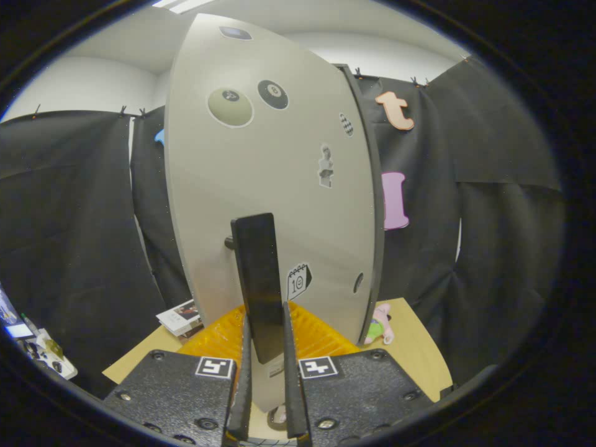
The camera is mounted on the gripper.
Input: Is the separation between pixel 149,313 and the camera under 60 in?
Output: Yes.
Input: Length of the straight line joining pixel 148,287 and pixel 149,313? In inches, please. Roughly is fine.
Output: About 8 in apart.
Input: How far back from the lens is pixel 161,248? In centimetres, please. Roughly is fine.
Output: Somewhere near 92 cm.
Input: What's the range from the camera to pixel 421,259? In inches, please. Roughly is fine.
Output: 36 in or so.
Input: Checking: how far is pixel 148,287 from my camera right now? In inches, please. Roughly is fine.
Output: Approximately 35 in.
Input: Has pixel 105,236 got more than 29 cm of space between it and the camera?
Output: Yes.
